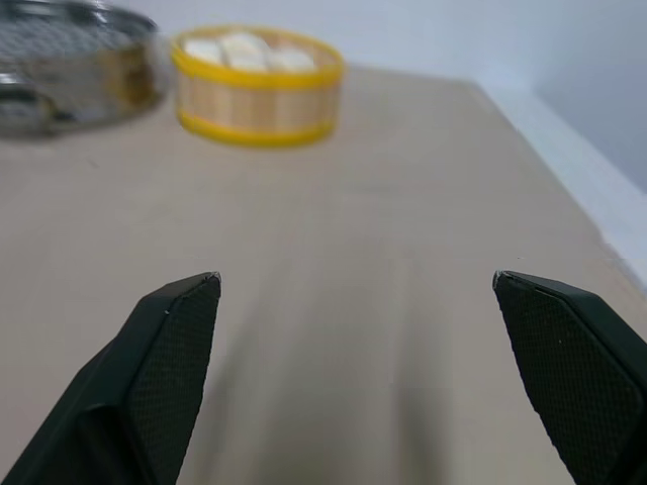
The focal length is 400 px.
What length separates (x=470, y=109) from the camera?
0.52 meters

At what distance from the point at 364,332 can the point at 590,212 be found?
253mm

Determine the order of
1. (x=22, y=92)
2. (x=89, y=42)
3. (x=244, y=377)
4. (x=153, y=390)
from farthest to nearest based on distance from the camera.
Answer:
(x=89, y=42) → (x=22, y=92) → (x=244, y=377) → (x=153, y=390)

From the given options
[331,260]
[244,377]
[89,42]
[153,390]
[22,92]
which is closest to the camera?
[153,390]

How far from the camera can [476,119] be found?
0.49 metres

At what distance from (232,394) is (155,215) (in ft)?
0.47

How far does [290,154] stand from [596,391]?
0.30 metres

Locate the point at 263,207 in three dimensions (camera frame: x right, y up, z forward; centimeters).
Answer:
(-3.8, 2.4, 27.3)

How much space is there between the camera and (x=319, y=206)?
0.922 ft

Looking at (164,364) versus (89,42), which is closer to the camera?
(164,364)

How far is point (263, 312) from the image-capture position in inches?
7.69

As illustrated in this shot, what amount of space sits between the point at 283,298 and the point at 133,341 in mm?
140

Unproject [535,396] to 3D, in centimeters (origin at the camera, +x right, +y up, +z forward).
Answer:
(4.6, -3.3, 8.4)

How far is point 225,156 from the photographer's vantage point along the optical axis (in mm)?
327

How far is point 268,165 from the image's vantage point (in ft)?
1.05

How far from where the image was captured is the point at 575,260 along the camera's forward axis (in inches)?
10.50

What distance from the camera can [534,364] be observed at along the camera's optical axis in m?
0.08

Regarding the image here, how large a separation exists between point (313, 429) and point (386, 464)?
0.03 m

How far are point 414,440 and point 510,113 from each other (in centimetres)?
49.5

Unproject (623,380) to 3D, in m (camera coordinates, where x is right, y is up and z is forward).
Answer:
(0.047, -0.021, 0.061)

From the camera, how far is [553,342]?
0.08 metres

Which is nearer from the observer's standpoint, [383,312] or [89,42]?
[383,312]

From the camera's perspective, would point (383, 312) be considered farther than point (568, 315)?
Yes
